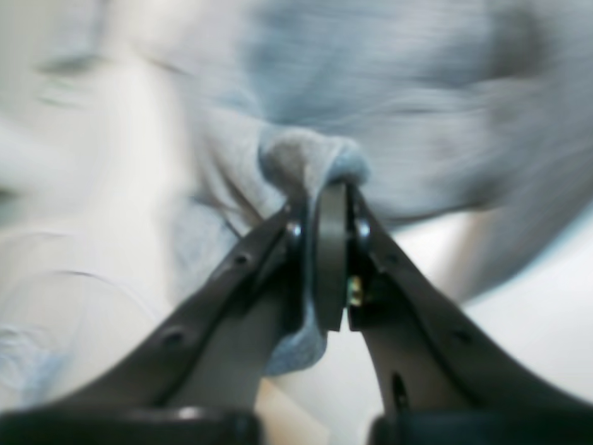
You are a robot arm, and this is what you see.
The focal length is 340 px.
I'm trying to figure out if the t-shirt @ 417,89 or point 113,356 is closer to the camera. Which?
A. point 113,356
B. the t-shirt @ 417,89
B
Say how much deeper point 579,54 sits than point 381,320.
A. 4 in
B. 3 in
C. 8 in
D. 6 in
A
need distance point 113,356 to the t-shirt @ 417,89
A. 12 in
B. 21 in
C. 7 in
A
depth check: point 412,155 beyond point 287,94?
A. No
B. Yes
A
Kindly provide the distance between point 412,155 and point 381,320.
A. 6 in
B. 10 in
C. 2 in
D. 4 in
A
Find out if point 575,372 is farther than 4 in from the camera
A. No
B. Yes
B
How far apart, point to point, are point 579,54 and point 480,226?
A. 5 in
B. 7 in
A
